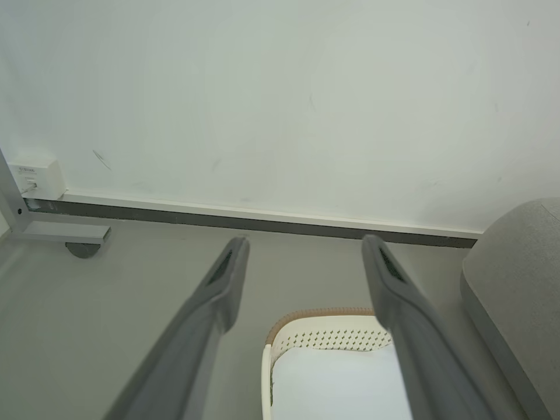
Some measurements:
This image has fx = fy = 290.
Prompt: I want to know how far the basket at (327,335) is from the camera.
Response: About 48.9cm.

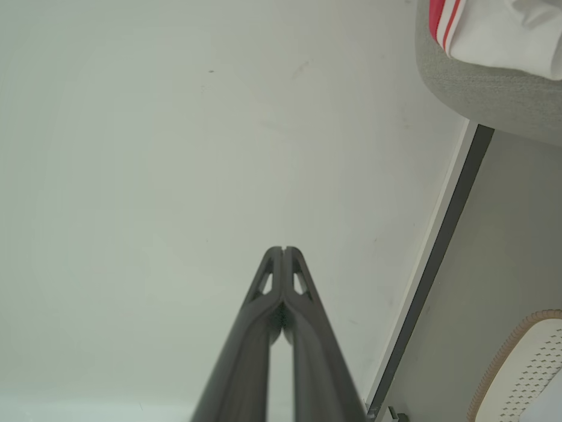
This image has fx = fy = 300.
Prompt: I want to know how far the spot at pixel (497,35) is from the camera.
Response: About 18.8cm.

